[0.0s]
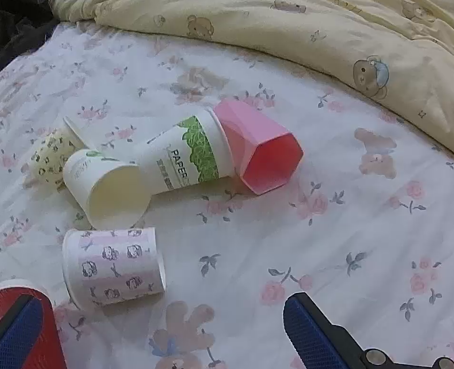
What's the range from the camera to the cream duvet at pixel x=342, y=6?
40.9 cm
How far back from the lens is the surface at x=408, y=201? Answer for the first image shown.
24.7 cm
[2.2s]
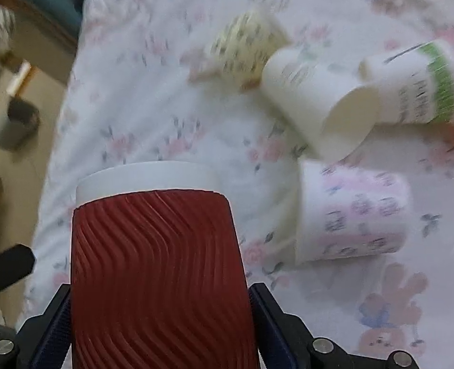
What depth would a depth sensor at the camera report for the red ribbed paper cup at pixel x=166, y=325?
7.9 cm
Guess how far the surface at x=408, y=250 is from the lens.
18.6 cm
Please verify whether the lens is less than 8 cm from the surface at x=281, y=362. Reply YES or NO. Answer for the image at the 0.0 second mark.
NO
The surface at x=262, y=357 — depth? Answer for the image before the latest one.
18.9 cm
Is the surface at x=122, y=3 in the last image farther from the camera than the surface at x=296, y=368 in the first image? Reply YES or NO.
YES
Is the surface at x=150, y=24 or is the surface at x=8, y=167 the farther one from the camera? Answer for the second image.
the surface at x=8, y=167
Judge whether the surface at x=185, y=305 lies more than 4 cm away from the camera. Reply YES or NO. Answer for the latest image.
YES
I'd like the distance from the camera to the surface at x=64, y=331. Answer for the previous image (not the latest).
21.2 cm
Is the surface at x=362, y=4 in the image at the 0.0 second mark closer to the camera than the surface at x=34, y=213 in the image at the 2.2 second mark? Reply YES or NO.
YES
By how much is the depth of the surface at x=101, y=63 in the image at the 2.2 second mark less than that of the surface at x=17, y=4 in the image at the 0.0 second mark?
37.9 cm
